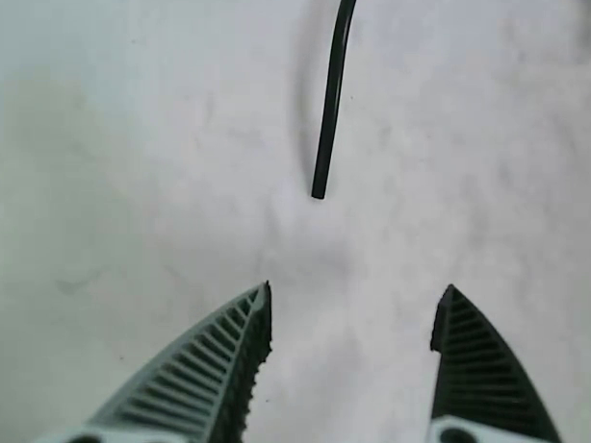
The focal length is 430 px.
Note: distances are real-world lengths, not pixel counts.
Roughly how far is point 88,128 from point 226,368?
126mm

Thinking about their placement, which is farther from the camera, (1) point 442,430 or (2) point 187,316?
(2) point 187,316

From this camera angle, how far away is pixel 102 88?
0.17 metres

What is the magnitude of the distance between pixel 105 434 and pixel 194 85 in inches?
5.22

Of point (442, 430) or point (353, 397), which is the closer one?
point (442, 430)

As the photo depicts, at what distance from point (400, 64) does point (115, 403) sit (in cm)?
14.4

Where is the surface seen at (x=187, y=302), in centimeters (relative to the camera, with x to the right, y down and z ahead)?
(-4.0, 3.0, 16.2)

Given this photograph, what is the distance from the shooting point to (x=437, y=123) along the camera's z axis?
16.1cm

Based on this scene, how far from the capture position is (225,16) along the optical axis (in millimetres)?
173

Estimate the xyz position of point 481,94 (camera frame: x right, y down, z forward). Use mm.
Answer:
(69, -47, 160)

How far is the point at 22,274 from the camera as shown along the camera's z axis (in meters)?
0.17

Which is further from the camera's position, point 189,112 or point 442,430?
point 189,112

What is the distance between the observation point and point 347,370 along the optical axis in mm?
155

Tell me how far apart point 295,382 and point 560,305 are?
0.10 m

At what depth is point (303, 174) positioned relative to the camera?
16.3 cm

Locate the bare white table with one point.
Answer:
(132, 131)

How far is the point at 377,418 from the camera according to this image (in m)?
0.15

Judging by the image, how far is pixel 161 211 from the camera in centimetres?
16.7
